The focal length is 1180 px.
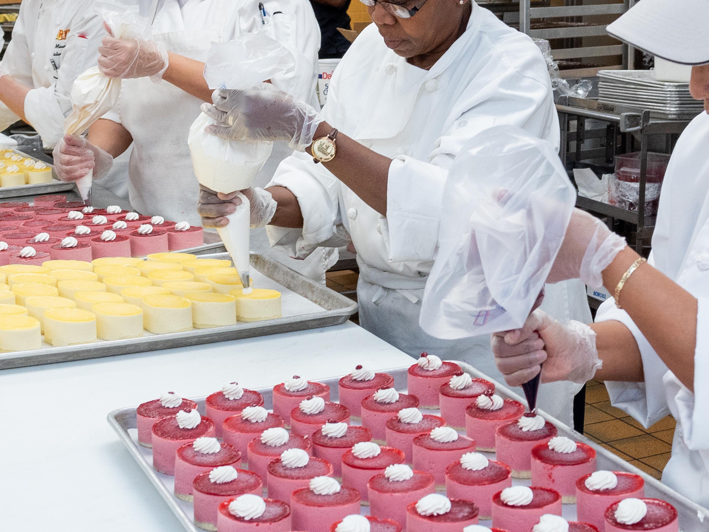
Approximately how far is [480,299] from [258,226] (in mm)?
1000

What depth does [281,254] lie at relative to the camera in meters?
3.00

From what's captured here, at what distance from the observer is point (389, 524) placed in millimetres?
1323

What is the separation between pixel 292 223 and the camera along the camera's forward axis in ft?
7.97

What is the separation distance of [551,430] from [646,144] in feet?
11.5

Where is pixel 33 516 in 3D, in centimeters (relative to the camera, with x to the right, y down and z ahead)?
(-39, 31, 150)

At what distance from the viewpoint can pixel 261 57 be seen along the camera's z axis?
1.95m

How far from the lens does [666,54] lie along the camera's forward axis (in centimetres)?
127

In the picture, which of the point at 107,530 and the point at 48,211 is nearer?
the point at 107,530

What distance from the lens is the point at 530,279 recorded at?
1342 millimetres

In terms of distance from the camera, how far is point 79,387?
1.97 meters

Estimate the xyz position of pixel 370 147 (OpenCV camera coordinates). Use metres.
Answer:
(0.03, -0.24, 2.38)

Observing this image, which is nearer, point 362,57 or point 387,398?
point 387,398

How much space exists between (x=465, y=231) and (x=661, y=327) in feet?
0.82

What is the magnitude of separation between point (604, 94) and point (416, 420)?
3413 millimetres

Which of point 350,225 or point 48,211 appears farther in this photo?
point 48,211

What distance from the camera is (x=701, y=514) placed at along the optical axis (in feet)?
4.40

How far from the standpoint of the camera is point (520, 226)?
1.31 m

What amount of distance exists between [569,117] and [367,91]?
3.01m

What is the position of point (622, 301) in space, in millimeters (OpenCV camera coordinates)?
(296, 40, 1282)

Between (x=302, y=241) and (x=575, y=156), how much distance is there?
3.06 meters

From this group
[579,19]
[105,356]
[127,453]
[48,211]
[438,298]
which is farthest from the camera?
[579,19]

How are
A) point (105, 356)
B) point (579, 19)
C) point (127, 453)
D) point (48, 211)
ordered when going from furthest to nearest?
point (579, 19), point (48, 211), point (105, 356), point (127, 453)
